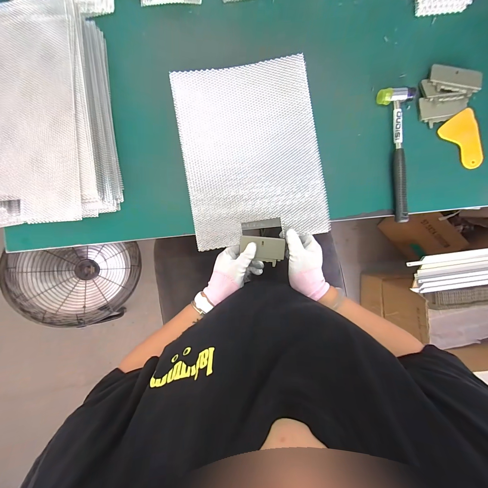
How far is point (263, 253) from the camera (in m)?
0.444
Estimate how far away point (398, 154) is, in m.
0.418
